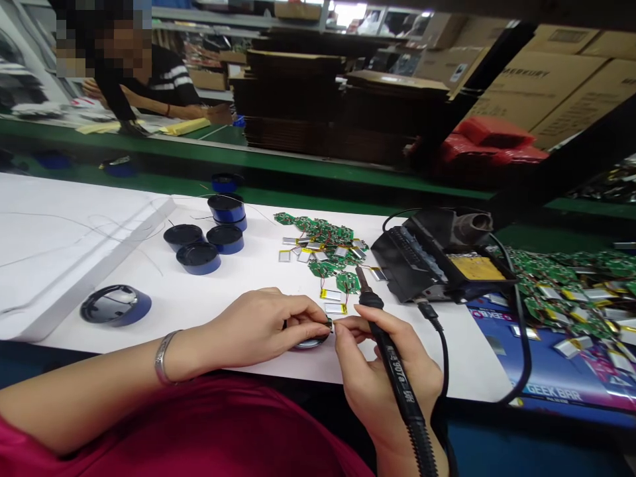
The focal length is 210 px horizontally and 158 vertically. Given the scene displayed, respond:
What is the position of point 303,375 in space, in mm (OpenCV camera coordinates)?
(-19, 215, 243)

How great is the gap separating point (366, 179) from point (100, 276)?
718mm

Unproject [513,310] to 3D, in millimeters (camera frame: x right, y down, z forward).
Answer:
(294, 147, 366)

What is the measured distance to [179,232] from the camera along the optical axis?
31.3cm

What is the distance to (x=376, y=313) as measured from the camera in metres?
0.189

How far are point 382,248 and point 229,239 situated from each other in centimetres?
27.9

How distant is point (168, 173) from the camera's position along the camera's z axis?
541 mm

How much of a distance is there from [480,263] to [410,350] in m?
0.199

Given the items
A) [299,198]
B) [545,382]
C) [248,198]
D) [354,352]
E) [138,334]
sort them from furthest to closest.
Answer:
[299,198] > [248,198] > [545,382] > [138,334] > [354,352]

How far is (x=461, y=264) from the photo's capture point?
291 mm

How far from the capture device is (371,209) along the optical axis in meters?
0.683

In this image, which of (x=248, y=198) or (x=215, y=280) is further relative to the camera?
(x=248, y=198)

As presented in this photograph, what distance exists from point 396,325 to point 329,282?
169 mm

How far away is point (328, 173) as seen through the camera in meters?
0.696

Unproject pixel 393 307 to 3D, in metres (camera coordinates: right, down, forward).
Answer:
(0.112, 0.141, 0.338)

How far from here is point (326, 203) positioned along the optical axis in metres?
0.649

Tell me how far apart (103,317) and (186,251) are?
13.8cm

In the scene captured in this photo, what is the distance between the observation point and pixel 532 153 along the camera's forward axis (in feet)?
2.215

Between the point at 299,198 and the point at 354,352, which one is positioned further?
the point at 299,198

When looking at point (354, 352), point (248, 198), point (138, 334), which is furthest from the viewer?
point (248, 198)

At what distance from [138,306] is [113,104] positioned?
0.849m

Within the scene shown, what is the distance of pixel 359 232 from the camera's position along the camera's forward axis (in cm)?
43.9
